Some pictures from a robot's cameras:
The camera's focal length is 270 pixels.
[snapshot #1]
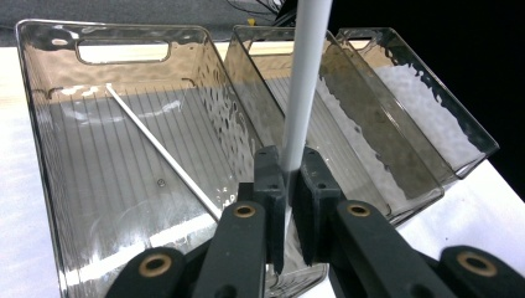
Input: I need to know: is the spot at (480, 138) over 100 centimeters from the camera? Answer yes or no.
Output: No
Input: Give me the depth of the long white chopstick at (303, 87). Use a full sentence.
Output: The distance from the camera to the long white chopstick at (303, 87) is 7 centimeters.
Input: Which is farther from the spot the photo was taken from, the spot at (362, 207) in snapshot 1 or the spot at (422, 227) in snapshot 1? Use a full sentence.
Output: From the camera's viewpoint, the farther of the spot at (362, 207) in snapshot 1 and the spot at (422, 227) in snapshot 1 is the spot at (422, 227) in snapshot 1.
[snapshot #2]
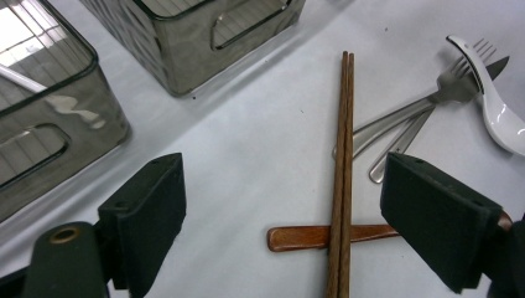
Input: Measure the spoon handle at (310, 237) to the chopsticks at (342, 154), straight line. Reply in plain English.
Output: Straight-line distance, the spoon handle at (310, 237) to the chopsticks at (342, 154): 7 centimeters.
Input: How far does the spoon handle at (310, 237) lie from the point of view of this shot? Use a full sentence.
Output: The z-distance from the camera to the spoon handle at (310, 237) is 18 centimeters.
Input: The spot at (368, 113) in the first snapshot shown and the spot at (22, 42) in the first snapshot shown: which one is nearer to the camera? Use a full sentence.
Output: In the comparison between the spot at (368, 113) in the first snapshot shown and the spot at (22, 42) in the first snapshot shown, the closer to the camera is the spot at (22, 42) in the first snapshot shown.
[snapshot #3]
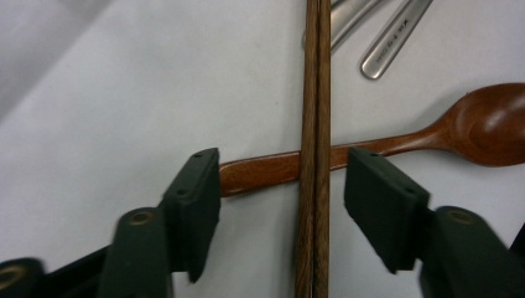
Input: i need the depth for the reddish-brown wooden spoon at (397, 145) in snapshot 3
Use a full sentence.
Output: The reddish-brown wooden spoon at (397, 145) in snapshot 3 lies at roughly 13 centimeters from the camera.
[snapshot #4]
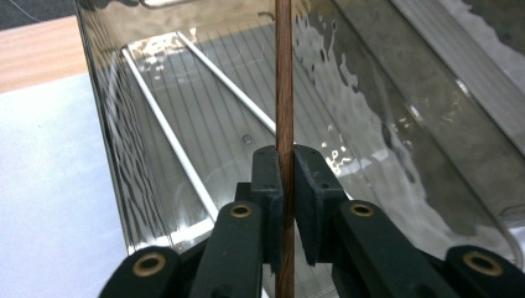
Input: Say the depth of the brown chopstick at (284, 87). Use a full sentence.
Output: The brown chopstick at (284, 87) sits 10 centimeters from the camera.
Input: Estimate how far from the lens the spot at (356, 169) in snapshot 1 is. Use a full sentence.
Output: The depth of the spot at (356, 169) in snapshot 1 is 36 centimeters.
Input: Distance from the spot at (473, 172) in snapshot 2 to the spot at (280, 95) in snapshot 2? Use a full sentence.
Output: Between the spot at (280, 95) in snapshot 2 and the spot at (473, 172) in snapshot 2, the distance is 18 centimeters.
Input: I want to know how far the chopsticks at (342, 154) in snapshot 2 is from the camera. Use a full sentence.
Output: The chopsticks at (342, 154) in snapshot 2 has a depth from the camera of 20 centimeters.
